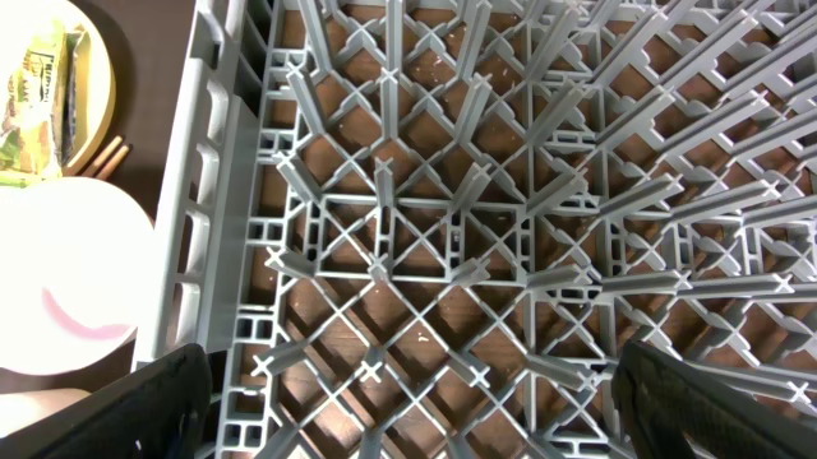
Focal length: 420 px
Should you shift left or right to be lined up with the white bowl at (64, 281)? left
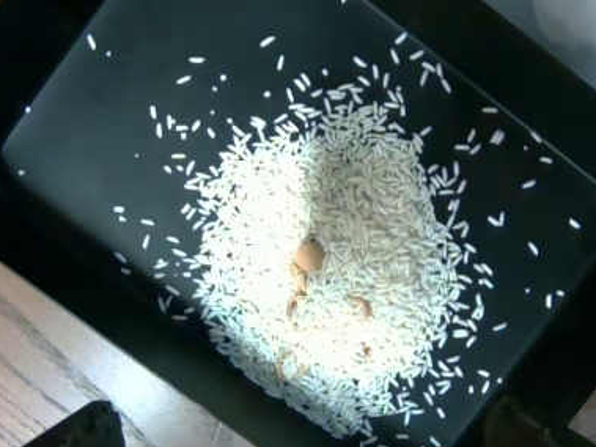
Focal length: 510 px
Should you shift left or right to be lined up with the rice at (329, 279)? right
